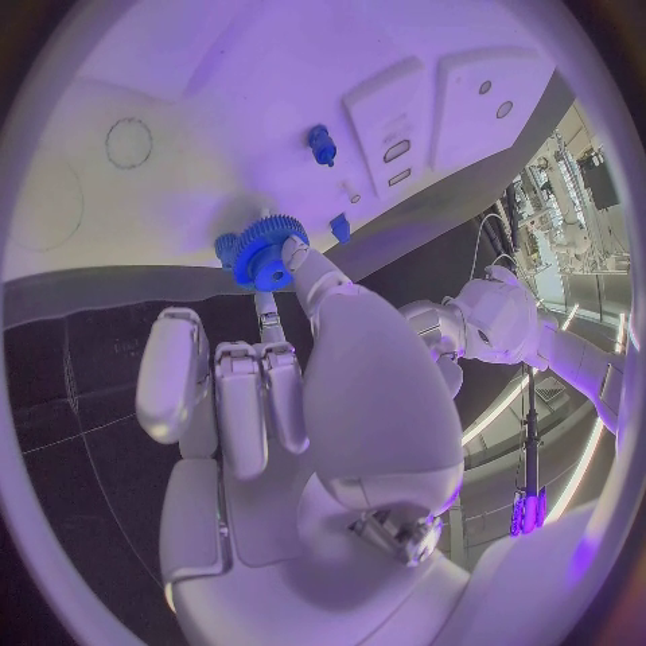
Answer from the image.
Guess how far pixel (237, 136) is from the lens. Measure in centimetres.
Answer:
About 7.2 cm
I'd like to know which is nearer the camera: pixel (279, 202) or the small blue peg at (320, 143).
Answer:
The small blue peg at (320, 143)
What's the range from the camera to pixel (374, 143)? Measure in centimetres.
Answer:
About 10.2 cm
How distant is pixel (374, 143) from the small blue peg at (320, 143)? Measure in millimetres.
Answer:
About 45 mm
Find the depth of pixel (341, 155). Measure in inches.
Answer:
About 4.5 in
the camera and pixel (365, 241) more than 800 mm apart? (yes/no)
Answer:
No
